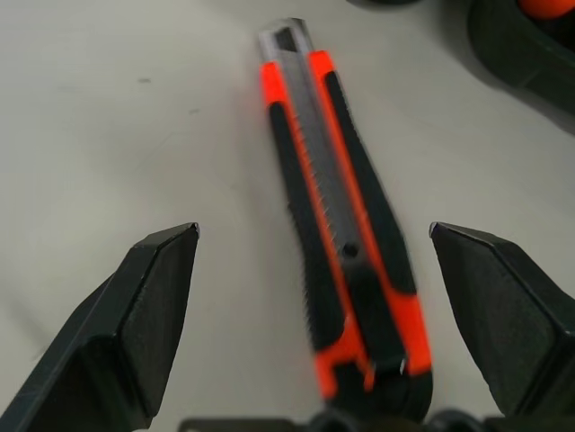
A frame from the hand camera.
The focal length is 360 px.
Seen from the camera, which is farther off, the surface at column 130, row 297 or the surface at column 280, row 188? -> The surface at column 280, row 188 is farther.
How far off is the surface at column 130, row 297 from the utility knife at column 336, row 242? -> Best guess: 6.9 centimeters.
Find the depth of the surface at column 326, row 304. -> About 11.0 centimeters.
Is the surface at column 149, row 269 farther from the camera than the utility knife at column 336, row 242? Reply YES or NO. -> NO
Is the surface at column 151, row 310 less than 3 centimeters away from where the picture was taken? Reply YES or NO. -> NO
Give an estimate of the distance between the surface at column 151, row 310 and the surface at column 326, row 304. -> It's about 5.7 centimeters.
